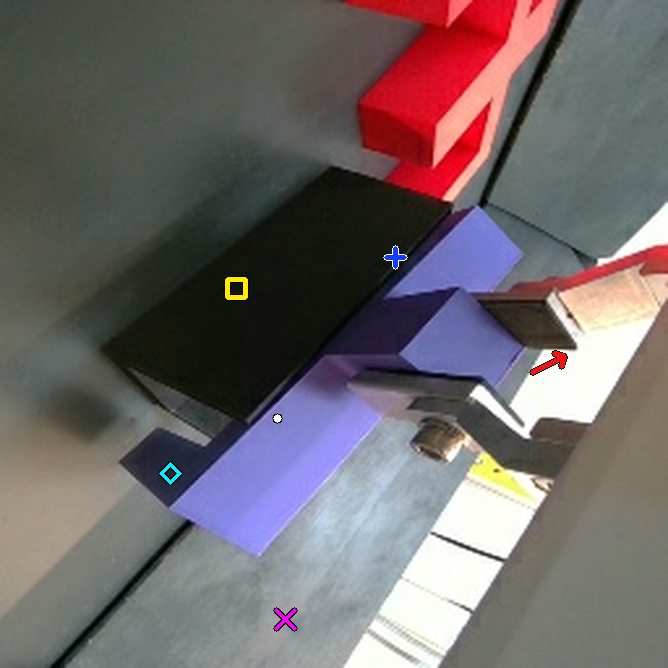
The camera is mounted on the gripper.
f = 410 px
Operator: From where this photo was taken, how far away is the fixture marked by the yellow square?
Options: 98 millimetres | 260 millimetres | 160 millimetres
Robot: 160 millimetres
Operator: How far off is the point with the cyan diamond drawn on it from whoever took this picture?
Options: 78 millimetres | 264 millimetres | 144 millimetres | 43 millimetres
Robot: 144 millimetres
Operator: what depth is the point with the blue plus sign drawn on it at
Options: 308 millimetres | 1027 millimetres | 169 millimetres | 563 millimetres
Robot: 169 millimetres
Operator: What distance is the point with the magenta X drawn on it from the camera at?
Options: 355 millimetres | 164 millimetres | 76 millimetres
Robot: 355 millimetres
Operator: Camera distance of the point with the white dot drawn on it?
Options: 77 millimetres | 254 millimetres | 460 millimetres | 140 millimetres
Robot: 140 millimetres
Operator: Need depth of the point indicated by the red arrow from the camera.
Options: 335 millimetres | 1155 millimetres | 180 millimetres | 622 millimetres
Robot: 622 millimetres
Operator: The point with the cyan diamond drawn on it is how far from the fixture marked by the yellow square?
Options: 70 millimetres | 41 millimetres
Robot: 70 millimetres
